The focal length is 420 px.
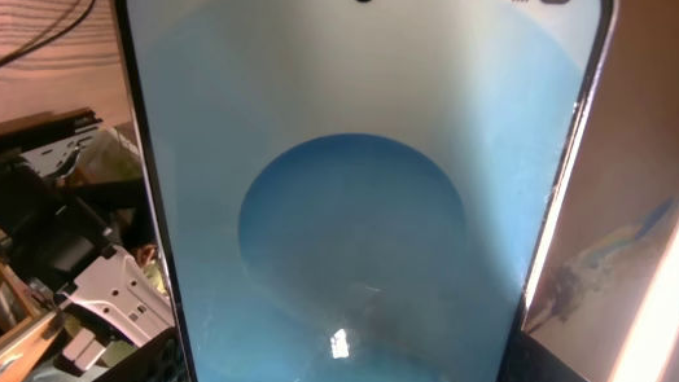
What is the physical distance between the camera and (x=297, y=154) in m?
0.070

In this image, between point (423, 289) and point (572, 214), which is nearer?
point (423, 289)

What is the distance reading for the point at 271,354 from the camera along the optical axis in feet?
0.289

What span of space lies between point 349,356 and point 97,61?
0.502 metres

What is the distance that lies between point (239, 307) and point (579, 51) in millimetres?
74

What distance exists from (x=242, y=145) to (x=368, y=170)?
21 millimetres

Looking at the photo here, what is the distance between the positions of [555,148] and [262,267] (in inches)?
2.18

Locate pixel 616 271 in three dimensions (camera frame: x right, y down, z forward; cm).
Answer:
(150.5, 43.7, 223.4)

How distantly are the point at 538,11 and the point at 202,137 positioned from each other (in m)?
0.055

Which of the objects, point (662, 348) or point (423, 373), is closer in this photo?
point (423, 373)

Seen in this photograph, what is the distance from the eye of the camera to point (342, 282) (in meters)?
0.081

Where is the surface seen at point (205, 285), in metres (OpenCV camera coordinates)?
(-0.026, 0.019, 0.082)

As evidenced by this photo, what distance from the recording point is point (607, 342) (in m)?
1.929

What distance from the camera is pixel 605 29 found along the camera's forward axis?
60 mm

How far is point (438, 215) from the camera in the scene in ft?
0.242

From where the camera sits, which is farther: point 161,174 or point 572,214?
point 572,214

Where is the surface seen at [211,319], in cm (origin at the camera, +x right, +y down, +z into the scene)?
(-2.6, 2.6, 8.5)

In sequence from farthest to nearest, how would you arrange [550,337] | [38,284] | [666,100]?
[550,337] > [666,100] > [38,284]

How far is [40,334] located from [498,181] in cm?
172.8

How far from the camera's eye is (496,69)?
0.207 feet

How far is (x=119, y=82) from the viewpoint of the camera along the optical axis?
1.794 ft

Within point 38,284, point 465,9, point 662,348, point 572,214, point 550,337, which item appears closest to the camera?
point 465,9

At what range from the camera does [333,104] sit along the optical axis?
6.7cm
